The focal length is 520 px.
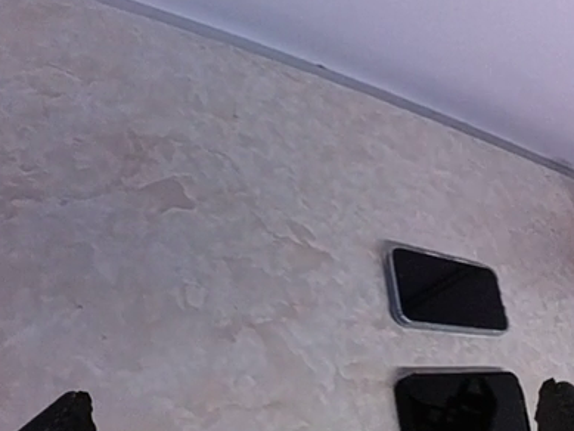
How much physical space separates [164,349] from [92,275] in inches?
2.57

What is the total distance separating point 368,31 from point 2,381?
19.05 inches

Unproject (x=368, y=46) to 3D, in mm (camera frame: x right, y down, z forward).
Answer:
(91, -190, 563)

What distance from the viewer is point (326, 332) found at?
0.386 m

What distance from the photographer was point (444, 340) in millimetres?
444

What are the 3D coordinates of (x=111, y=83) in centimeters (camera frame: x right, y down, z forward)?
(-14.4, -10.5, 39.9)

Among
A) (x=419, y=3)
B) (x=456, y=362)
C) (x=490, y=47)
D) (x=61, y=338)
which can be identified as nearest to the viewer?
(x=61, y=338)

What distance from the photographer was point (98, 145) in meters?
0.365

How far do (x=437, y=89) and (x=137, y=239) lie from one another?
0.449 metres

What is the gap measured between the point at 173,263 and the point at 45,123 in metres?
0.139

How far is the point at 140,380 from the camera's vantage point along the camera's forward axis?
299mm

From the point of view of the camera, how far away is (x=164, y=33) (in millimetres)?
460

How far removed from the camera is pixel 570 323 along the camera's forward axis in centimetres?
56.0

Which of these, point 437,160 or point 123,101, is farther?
point 437,160

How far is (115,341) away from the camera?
0.995 feet

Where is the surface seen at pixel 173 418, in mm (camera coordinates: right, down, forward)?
(-69, 124, 297)

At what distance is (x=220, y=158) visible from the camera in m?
0.420

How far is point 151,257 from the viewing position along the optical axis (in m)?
0.345

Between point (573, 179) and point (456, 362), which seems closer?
point (456, 362)

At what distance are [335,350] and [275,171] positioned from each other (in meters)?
0.158

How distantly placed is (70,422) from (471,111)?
26.97 inches

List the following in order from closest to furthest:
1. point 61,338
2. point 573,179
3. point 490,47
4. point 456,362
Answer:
point 61,338 → point 456,362 → point 490,47 → point 573,179

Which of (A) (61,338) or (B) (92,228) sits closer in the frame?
(A) (61,338)
